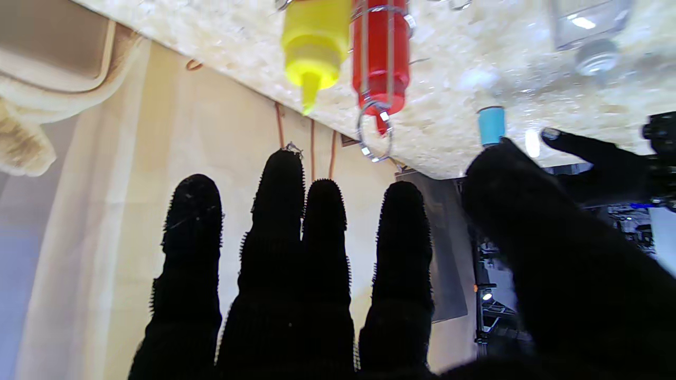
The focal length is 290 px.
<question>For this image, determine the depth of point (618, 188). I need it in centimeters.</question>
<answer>31.1 centimeters</answer>
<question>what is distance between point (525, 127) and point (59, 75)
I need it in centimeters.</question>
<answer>73.2 centimeters</answer>
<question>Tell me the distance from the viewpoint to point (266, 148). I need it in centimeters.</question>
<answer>47.0 centimeters</answer>
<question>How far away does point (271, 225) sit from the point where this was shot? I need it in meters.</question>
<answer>0.088 meters</answer>
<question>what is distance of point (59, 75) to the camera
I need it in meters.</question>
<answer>0.269 meters</answer>
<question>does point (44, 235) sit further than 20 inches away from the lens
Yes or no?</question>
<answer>no</answer>
